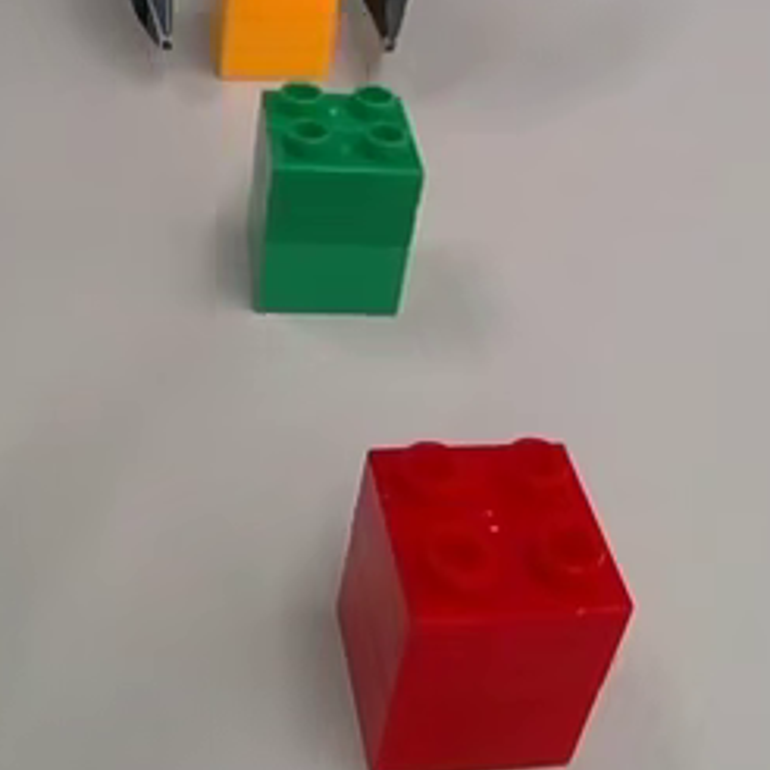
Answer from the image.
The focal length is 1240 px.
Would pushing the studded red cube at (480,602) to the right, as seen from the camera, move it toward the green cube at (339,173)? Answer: no
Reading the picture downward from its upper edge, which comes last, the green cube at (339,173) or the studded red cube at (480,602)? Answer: the studded red cube
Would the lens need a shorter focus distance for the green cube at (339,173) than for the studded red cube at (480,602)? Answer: no
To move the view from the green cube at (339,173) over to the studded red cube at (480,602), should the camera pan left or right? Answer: right
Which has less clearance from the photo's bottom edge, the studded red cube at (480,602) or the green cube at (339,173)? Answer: the studded red cube
